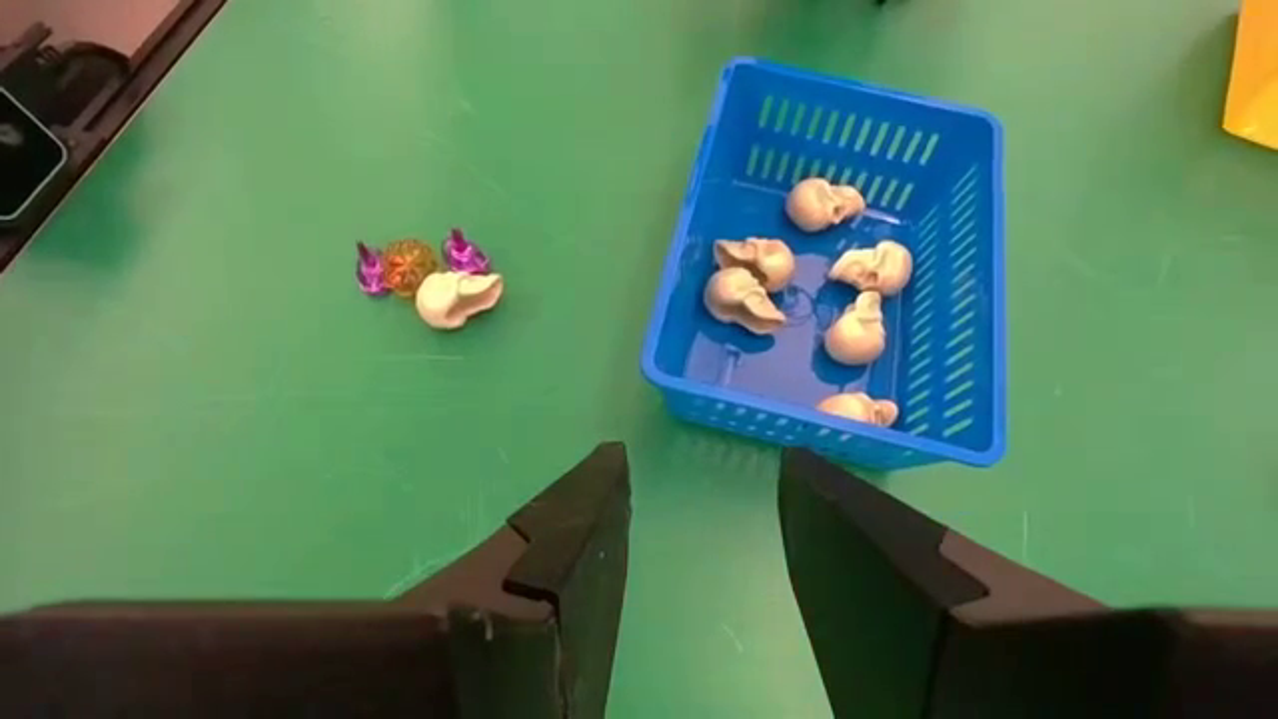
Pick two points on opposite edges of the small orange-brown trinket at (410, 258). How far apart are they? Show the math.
Physical size ≈ 2.2 cm
Edges: (388, 285), (423, 244)
Size in the image = √((423 - 388)² + (285 - 244)²) = 54 px
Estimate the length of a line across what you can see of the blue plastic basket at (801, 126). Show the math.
Physical size ≈ 11.3 cm
Edges: (676, 232), (1003, 306)
Size in the image = √((1003 - 676)² + (306 - 232)²) = 335 px
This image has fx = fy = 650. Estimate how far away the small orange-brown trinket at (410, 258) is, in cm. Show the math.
Depth = focal length × physical size / size in the image = 650 × 2.2 / 54 = 26.5 cm
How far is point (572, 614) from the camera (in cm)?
6.4
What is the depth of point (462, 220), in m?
0.291
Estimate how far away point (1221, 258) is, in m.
0.303
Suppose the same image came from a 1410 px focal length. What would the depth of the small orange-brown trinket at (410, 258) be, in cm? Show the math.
Depth = focal length × physical size / size in the image = 1410 × 2.2 / 54 = 57.4 cm
